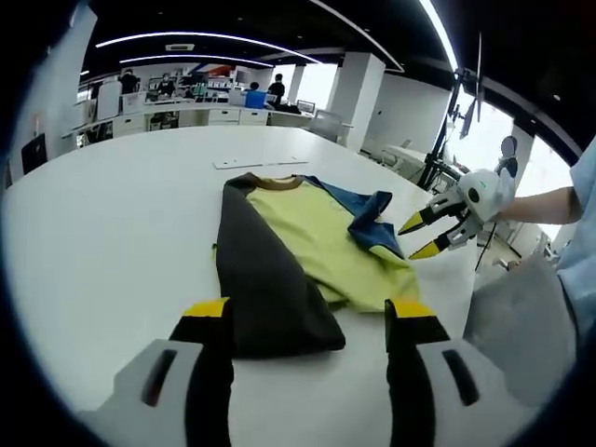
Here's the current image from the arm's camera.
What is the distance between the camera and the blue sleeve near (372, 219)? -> Depth: 34.0 cm.
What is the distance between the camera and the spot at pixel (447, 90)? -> Depth: 299.9 cm.
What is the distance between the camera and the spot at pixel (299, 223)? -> Depth: 31.2 cm.
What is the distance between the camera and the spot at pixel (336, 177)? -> Depth: 56.1 cm.
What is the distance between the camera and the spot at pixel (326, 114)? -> Depth: 280.6 cm.
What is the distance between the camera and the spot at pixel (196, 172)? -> Depth: 39.1 cm.
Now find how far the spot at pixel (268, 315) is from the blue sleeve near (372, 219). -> It comes to 25.5 cm.
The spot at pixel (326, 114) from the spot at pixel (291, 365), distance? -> Around 323.6 cm.
